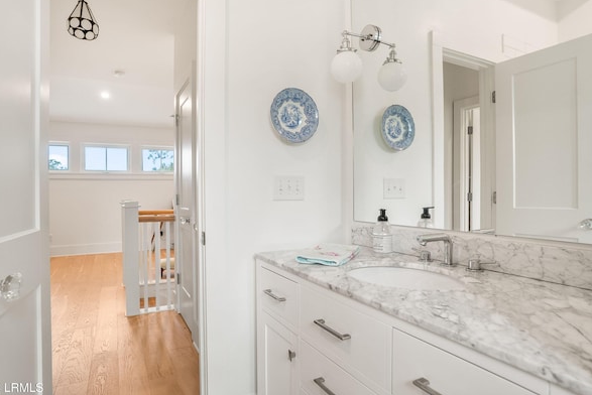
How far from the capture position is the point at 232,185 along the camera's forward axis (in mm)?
1498

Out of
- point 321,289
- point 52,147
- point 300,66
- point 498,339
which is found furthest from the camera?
point 52,147

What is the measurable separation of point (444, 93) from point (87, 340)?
2.87 meters

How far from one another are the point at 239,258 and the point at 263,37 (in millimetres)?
1068

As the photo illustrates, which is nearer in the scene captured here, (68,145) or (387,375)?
(387,375)

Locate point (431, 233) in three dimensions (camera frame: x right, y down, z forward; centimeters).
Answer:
(57, 15, 140)

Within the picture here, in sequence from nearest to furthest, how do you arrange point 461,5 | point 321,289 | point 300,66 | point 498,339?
point 498,339, point 321,289, point 461,5, point 300,66

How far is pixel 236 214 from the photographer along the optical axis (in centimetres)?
151

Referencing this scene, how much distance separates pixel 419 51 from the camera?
1.49m

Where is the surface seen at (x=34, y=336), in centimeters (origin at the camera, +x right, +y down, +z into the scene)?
(-88, 46, 108)

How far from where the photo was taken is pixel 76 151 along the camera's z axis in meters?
5.63

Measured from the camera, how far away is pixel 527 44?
1.07m

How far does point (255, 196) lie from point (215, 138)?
12.9 inches

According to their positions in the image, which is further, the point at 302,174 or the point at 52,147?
the point at 52,147

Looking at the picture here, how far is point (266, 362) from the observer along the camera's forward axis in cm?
143

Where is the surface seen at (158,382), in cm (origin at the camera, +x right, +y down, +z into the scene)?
(-81, 109, 192)

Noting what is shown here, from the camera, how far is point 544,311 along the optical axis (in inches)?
29.8

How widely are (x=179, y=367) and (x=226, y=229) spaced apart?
3.96 ft

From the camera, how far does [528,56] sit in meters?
1.06

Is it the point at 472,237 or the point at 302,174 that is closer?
the point at 472,237

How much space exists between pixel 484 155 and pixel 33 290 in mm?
1643

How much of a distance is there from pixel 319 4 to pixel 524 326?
168cm

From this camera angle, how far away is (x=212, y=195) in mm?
1445
